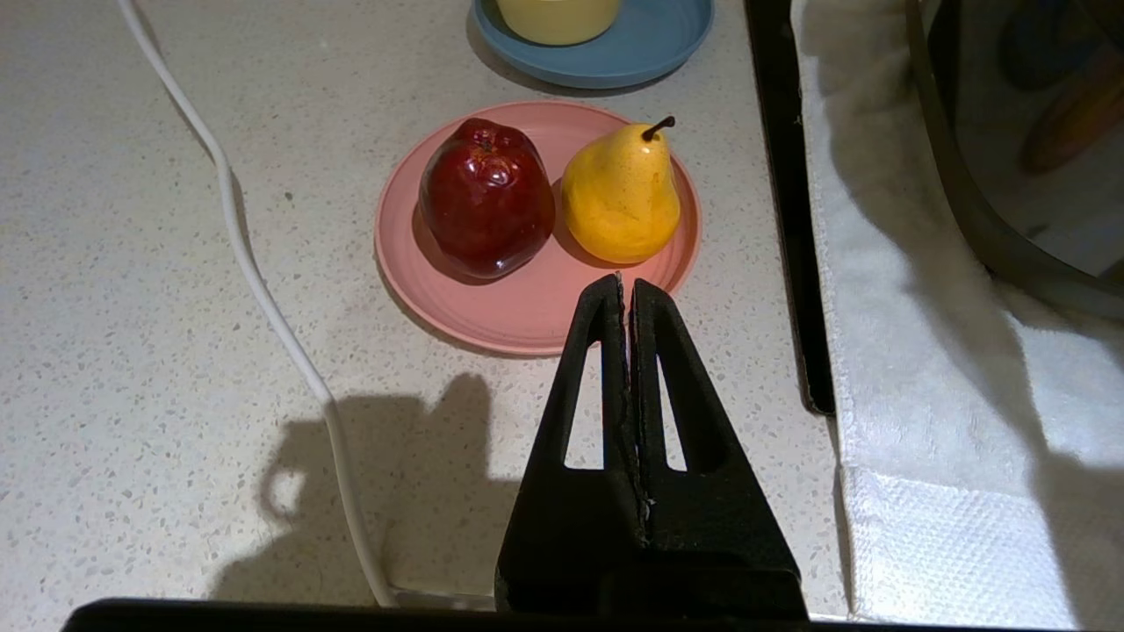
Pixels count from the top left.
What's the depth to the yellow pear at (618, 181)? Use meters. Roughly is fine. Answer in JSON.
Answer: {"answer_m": 0.30}
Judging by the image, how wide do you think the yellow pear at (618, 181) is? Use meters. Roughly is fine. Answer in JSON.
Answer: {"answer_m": 0.06}
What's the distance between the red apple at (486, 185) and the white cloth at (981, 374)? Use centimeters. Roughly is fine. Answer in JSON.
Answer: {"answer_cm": 29}
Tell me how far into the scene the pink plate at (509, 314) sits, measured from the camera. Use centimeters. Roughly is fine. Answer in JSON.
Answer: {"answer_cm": 34}
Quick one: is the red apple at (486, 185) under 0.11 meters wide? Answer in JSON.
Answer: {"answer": true}
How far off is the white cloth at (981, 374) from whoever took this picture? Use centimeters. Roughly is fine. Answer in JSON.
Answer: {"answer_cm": 32}
